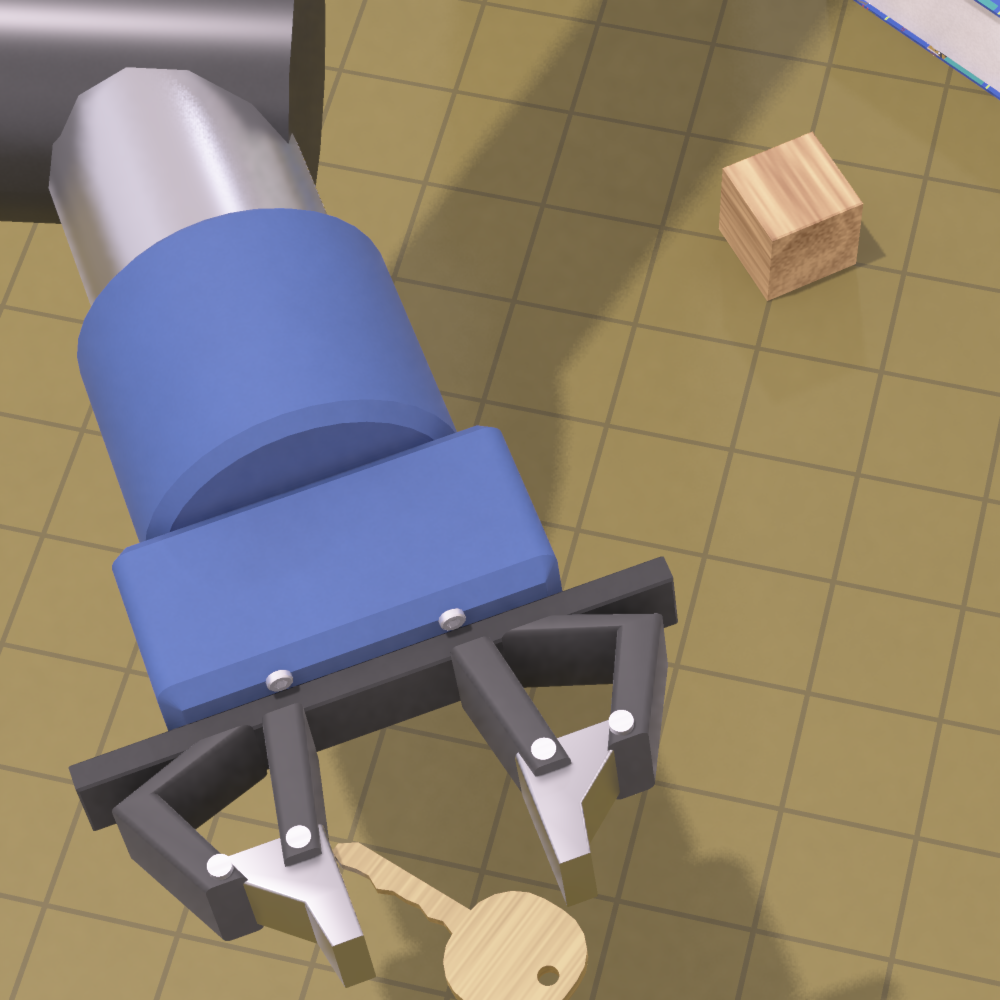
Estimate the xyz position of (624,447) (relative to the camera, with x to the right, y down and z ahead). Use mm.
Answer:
(32, -14, 879)

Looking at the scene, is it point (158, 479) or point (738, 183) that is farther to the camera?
point (738, 183)

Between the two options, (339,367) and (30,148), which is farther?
(30,148)

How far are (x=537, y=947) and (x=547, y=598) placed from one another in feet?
0.23

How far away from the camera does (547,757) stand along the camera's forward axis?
61.2cm

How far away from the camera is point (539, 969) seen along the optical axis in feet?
1.97

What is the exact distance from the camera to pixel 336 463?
648 millimetres

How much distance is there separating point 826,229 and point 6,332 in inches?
8.62

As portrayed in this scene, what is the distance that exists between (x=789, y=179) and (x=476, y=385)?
0.323ft

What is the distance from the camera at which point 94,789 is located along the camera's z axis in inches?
24.59

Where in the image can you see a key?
(487, 934)

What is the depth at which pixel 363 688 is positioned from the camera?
629 millimetres

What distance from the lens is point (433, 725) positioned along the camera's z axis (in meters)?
0.83

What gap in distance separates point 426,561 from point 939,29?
1.199 feet

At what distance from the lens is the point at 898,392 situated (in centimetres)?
88.7

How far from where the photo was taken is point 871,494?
0.87m

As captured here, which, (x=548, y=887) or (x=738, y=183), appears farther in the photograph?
(x=738, y=183)

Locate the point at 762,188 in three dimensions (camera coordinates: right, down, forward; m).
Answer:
(0.069, -0.082, 0.890)
